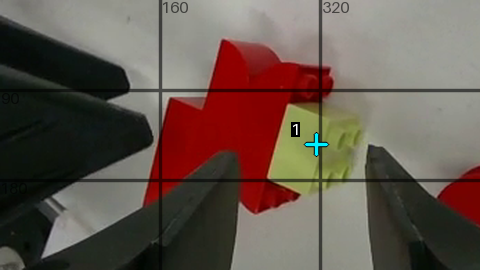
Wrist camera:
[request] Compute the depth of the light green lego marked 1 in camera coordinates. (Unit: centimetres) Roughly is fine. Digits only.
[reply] 21
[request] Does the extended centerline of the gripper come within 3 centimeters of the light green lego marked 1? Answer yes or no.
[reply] No.
